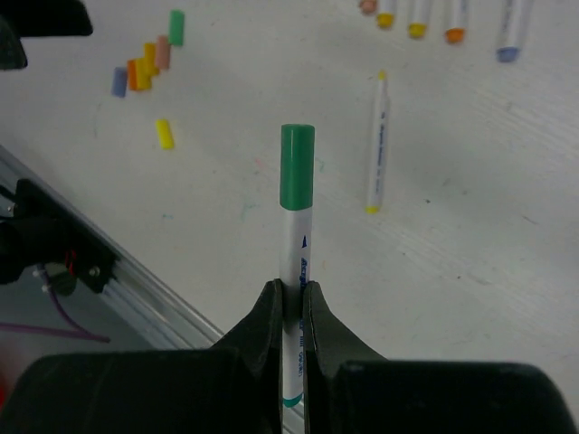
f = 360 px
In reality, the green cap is 1.2 cm wide.
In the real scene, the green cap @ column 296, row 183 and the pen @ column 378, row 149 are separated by 18.3 cm, point to point.
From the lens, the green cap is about 12.5 cm away.
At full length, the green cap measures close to 3.0 cm.
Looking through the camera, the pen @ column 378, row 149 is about 28.9 cm away.
